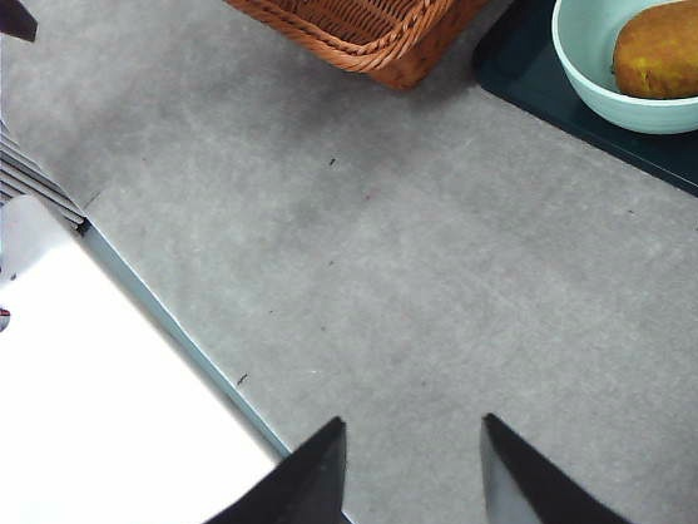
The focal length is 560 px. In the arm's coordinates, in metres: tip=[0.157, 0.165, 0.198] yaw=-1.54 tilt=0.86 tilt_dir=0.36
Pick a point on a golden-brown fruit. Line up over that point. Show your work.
Golden-brown fruit: at (682, 47)
Going straight down, the gripper lands at: (537, 505)
Offset right in the image ≈ 0.096 m
Offset up in the image ≈ 0.207 m
Image right, in the arm's axes = (cos(yaw), sin(yaw)) = (cos(-1.54), sin(-1.54)) = (0.031, -1.000)
Image up, in the arm's axes = (-sin(yaw), cos(yaw)) = (1.000, 0.031)
Move = offset right × image right + offset up × image up = 0.096 × (0.031, -1.000) + 0.207 × (1.000, 0.031) = (0.210, -0.090) m
New position = tip + move = (0.157, 0.165) + (0.210, -0.090) = (0.367, 0.075) m
Length of the move = √(0.210² + (-0.090)²) = 0.228 m
Lined up before moving (within 0.02 m)? 0.228 ≥ 0.02, so no
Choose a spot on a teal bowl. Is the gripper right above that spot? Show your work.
Teal bowl: at (652, 117)
Going straight down, the gripper lands at: (537, 505)
Offset right in the image ≈ 0.077 m
Offset up in the image ≈ 0.170 m
Image right, in the arm's axes = (cos(yaw), sin(yaw)) = (cos(-1.54), sin(-1.54)) = (0.031, -1.000)
Image up, in the arm's axes = (-sin(yaw), cos(yaw)) = (1.000, 0.031)
Move = offset right × image right + offset up × image up = 0.077 × (0.031, -1.000) + 0.170 × (1.000, 0.031) = (0.172, -0.072) m
New position = tip + move = (0.157, 0.165) + (0.172, -0.072) = (0.329, 0.093) m
Length of the move = √(0.172² + (-0.072)²) = 0.186 m
Lined up (within 0.02 m)? 0.186 ≥ 0.02, so no
